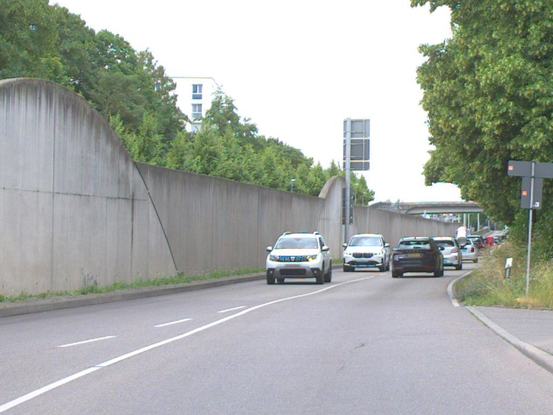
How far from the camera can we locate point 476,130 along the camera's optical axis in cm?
4379

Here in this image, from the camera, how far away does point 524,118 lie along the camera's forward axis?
136 ft

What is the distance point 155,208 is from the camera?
49.3 metres

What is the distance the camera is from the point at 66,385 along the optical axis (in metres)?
17.6

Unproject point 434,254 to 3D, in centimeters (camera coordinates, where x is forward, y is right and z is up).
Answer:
(6571, 568, -169)

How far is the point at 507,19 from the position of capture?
1818 inches

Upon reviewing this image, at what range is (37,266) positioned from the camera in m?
38.1

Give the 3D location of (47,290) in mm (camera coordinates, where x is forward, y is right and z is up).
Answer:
(38852, -4832, -1739)

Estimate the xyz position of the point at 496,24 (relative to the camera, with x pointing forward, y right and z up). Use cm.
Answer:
(4473, 536, 441)

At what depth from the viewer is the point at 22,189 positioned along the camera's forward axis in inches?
1458

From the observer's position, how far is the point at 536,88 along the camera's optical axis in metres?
41.5

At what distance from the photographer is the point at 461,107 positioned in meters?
44.3
